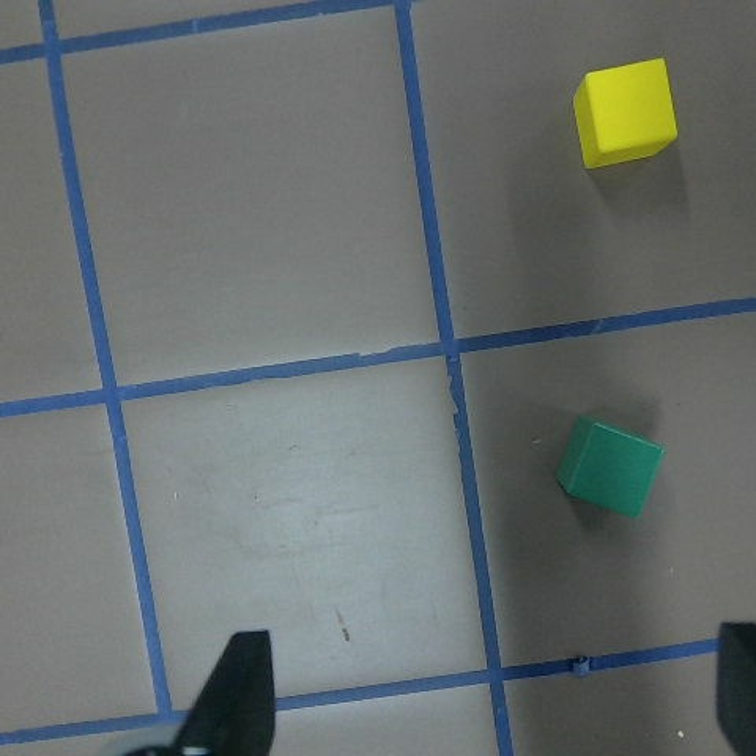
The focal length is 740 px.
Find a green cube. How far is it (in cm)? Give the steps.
Location: (608, 465)
Edge pixels: (565, 451), (653, 482)
Apparent size = sqrt((653 - 565)**2 + (482 - 451)**2) = 93 px
Actual size ~ 6.0 cm
Depth = focal length * actual size / apparent size = 740 * 6.0 / 93 = 47.7 cm
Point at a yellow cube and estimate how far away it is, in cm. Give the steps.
Location: (626, 122)
Edge pixels: (576, 121), (671, 105)
Apparent size = sqrt((671 - 576)**2 + (121 - 105)**2) = 96 px
Actual size ~ 5.9 cm
Depth = focal length * actual size / apparent size = 740 * 5.9 / 96 = 45.5 cm
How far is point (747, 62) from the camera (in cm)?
48.5
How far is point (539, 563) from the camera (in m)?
0.530
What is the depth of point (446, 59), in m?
0.486
